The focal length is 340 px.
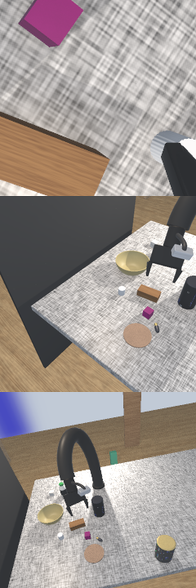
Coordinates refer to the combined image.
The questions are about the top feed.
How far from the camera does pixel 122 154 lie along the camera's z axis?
0.288 m

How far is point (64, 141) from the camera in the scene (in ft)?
0.778

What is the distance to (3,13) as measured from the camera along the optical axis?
0.241 meters

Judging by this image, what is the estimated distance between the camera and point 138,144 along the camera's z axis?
0.292 meters

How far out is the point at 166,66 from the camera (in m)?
0.293

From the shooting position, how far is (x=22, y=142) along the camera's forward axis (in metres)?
0.226

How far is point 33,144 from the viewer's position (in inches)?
9.03

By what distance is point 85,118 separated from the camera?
0.272m
